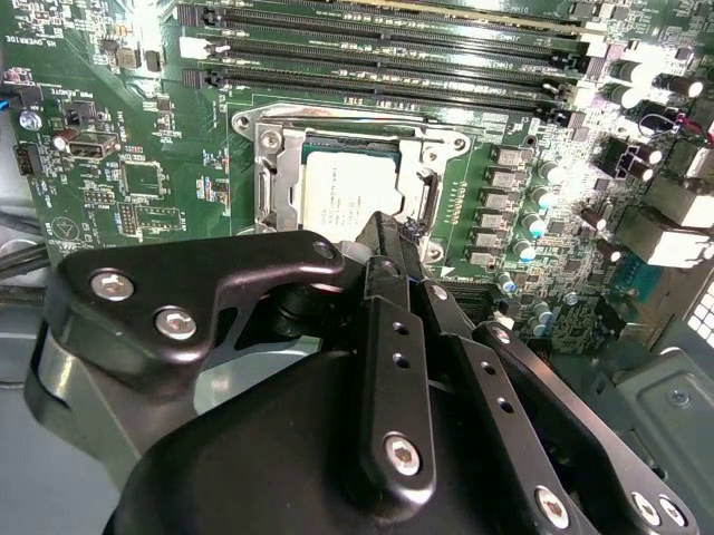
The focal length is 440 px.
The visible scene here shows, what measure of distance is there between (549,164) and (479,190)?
0.033m

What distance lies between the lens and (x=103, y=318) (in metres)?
0.067

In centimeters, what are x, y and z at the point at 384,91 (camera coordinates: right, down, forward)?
(1.2, -7.1, 18.1)

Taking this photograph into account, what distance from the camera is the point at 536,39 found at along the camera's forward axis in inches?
6.76

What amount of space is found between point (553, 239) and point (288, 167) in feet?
0.447

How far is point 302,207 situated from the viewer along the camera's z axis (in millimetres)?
200

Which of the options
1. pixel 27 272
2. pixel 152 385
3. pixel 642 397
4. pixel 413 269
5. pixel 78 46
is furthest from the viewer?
pixel 27 272

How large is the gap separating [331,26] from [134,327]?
143 mm

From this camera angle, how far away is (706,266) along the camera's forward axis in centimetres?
19.7

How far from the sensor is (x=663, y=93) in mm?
186

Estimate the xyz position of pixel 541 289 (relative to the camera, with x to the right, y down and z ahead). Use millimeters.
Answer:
(101, 13, 238)

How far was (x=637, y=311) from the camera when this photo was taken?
0.749ft

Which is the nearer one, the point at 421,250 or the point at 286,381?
the point at 286,381

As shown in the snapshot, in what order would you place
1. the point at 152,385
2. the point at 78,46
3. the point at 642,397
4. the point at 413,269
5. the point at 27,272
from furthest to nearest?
the point at 27,272
the point at 642,397
the point at 78,46
the point at 413,269
the point at 152,385

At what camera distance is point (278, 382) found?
0.250ft

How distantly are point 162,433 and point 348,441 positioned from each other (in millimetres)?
28

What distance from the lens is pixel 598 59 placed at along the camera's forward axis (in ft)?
0.532

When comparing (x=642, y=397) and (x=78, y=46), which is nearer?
(x=78, y=46)

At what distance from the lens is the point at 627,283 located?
9.17 inches

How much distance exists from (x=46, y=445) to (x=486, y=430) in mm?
191

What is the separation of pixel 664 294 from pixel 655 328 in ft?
0.058

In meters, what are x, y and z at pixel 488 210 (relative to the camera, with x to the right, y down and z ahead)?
(0.063, -0.026, 0.208)

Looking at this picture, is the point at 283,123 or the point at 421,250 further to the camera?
the point at 421,250
